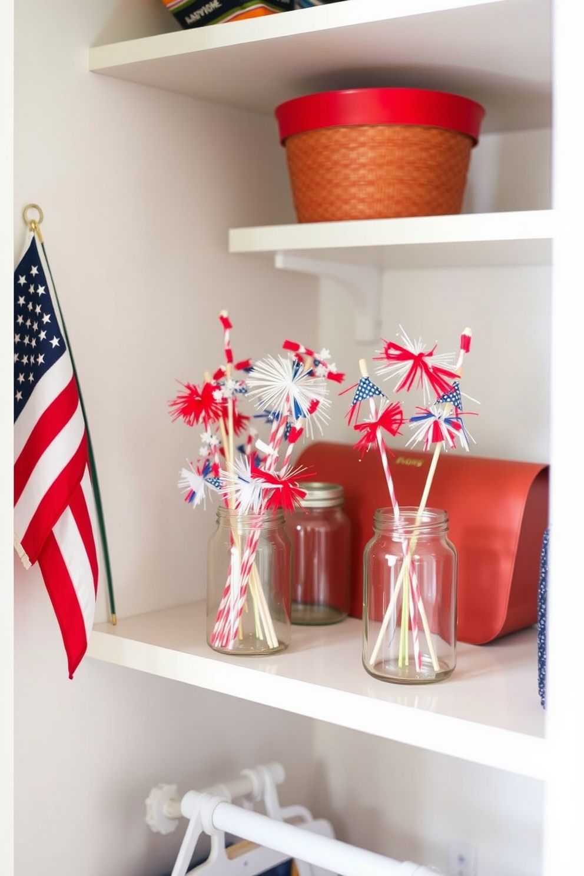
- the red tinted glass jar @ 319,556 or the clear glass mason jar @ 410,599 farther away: the red tinted glass jar
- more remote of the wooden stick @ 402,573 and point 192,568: point 192,568
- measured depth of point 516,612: 4.3 ft
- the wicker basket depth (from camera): 4.2 ft
